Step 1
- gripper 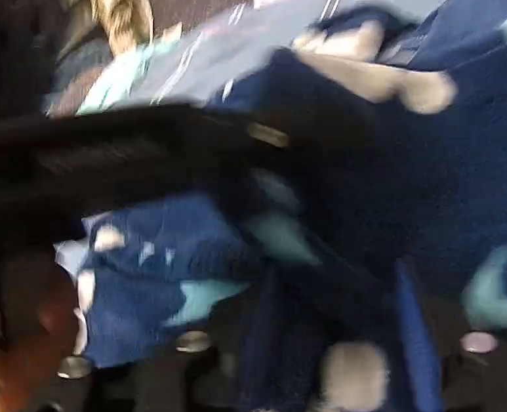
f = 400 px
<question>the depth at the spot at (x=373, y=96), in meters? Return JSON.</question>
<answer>{"answer_m": 0.163}</answer>
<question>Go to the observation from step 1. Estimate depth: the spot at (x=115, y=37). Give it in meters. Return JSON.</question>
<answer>{"answer_m": 1.265}</answer>
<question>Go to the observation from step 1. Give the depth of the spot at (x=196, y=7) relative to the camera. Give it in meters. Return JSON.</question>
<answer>{"answer_m": 1.108}</answer>
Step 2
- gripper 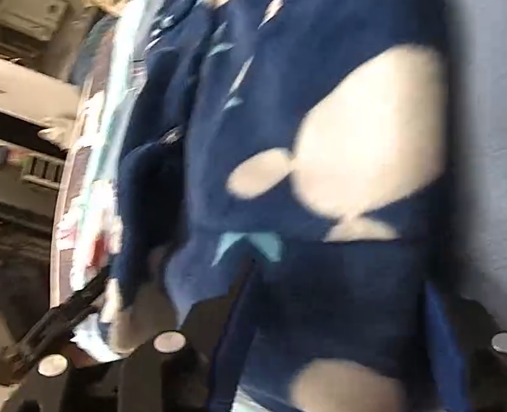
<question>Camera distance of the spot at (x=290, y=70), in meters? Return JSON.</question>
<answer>{"answer_m": 0.171}</answer>
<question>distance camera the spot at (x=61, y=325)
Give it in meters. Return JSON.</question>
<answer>{"answer_m": 0.358}</answer>
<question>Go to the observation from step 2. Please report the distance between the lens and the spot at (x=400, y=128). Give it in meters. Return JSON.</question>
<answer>{"answer_m": 0.113}</answer>
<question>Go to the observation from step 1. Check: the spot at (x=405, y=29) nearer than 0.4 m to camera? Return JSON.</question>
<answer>{"answer": true}</answer>
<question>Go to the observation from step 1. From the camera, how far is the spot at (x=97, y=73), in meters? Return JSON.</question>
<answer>{"answer_m": 0.930}</answer>
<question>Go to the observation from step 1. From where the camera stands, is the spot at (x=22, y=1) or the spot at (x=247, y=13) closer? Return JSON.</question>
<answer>{"answer": "spot at (x=22, y=1)"}</answer>
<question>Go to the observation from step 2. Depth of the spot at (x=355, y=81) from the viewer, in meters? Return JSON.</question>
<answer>{"answer_m": 0.133}</answer>
